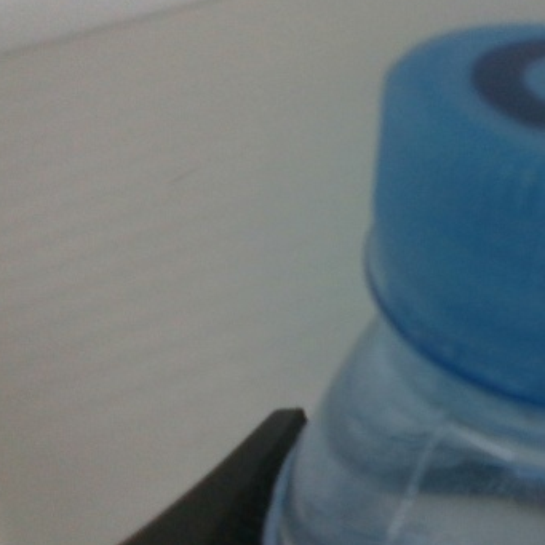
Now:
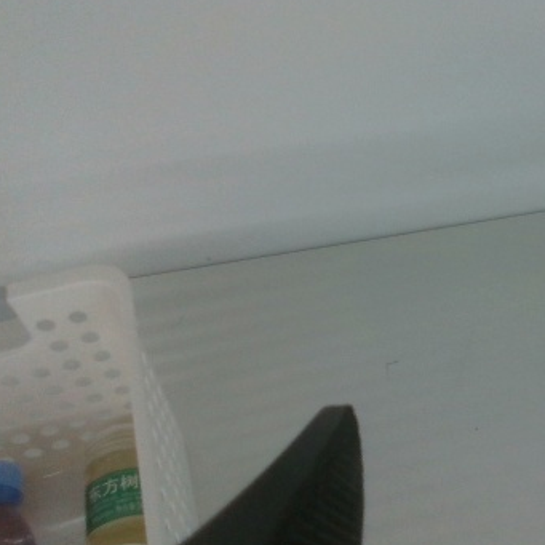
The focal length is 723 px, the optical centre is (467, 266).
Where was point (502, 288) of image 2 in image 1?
[291, 78]
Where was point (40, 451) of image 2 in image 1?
out of view
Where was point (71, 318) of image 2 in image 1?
out of view
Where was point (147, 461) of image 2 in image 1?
out of view
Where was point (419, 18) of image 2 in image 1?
out of view
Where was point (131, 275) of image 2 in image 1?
out of view
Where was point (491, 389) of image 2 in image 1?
[280, 209]
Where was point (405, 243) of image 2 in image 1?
[161, 32]
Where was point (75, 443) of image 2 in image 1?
out of view
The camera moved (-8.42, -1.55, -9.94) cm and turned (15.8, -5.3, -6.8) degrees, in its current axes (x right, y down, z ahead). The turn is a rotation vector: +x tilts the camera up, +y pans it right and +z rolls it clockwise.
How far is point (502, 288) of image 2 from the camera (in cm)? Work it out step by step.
In image 1: (291, 78)
Lens distortion: small
Corrected for the turn = (291, 78) rotated by (-15.8, 5.3, 6.8) degrees = (376, 268)
Parallax in x = 376 - 502 = -126 px
Pixels from centre = 376 - 467 = -91 px
Depth = (focal length × move right - pixels from centre × move ahead) / parallax = (723 × (-8.42) - (-91) × (-9.94)) / (-126) = (-6087.66 - 904.54) / (-126) = -6992.2 / (-126) = 55.5 cm
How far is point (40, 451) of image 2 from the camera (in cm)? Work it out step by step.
In image 1: out of view, so can't triangulate
Depth ≈ 42.7 cm
